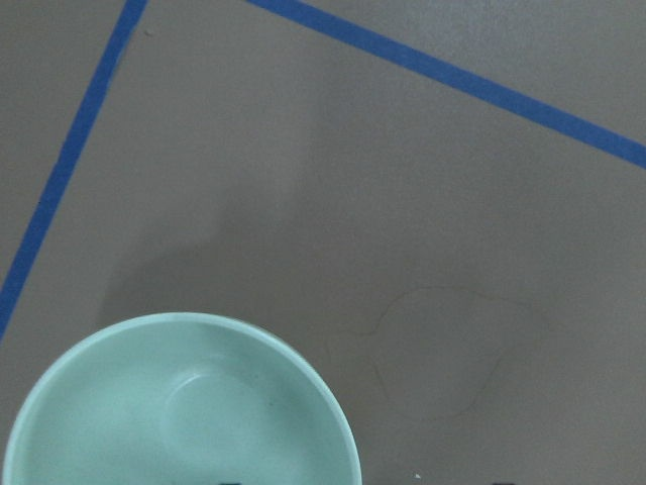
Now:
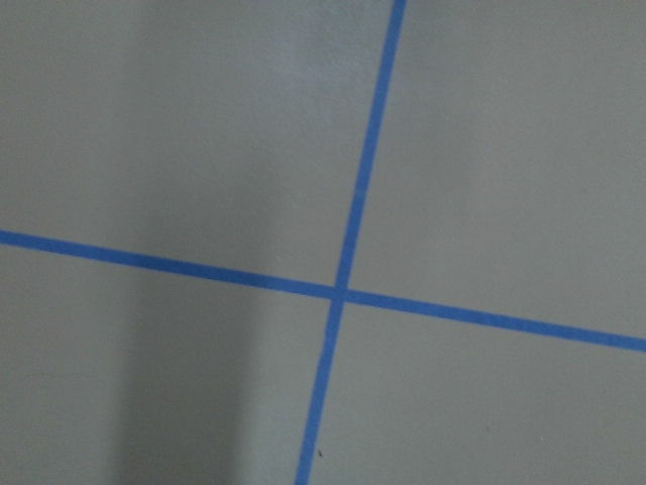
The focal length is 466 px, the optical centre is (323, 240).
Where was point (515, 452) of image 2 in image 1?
out of view
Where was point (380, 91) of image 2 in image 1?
out of view
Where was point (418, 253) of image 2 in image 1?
out of view
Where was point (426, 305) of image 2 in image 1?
out of view
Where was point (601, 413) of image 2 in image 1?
out of view
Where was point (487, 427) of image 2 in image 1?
out of view
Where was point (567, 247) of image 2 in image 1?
out of view
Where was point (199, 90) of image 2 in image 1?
out of view
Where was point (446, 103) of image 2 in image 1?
out of view
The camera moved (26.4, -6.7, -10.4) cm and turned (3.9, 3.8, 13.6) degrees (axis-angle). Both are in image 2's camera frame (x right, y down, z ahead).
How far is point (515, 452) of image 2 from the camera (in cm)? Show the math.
Match in image 1: out of view, so can't triangulate
Estimated depth: about 34.6 cm
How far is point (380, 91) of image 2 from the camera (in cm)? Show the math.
Match in image 1: out of view, so can't triangulate
Estimated depth: about 35.3 cm
